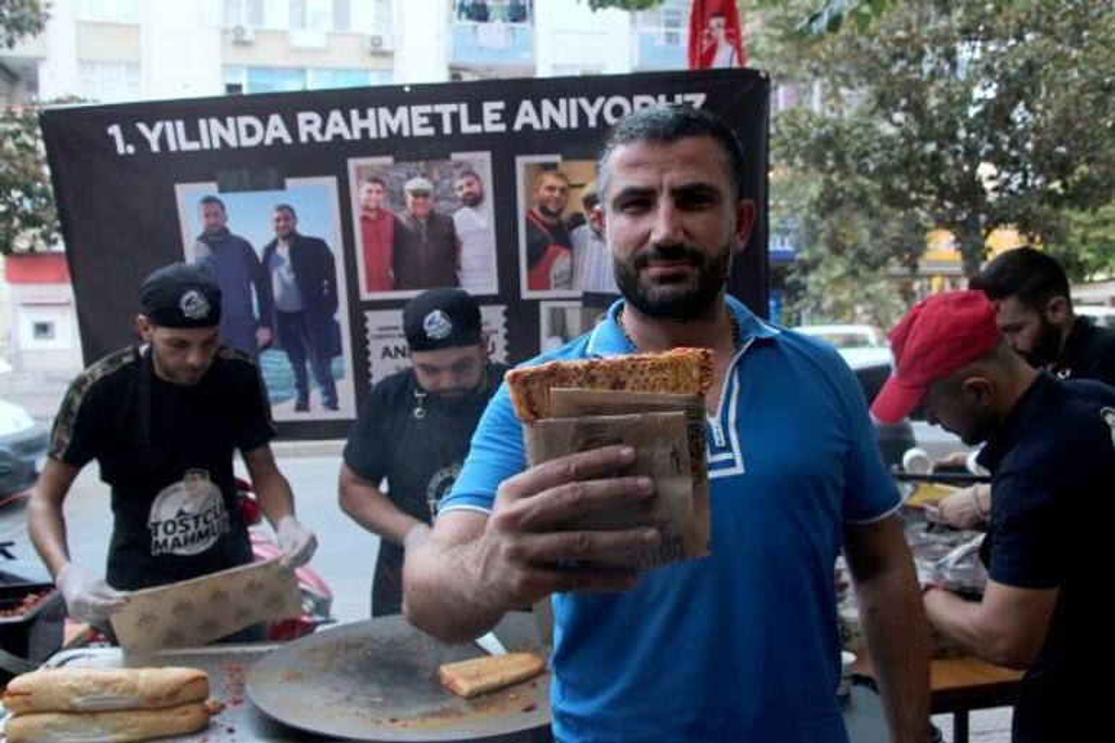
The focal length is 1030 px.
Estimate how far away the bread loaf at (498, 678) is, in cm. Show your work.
Edge pixels: (441, 684), (545, 663)
Real span ≈ 24.3 cm
Span in pixels = sqrt((545 - 441)^2 + (684 - 663)^2) = 106 px
Depth = focal length * real span / span in pixels = 1030 * 24.3 / 106 = 236.1 cm
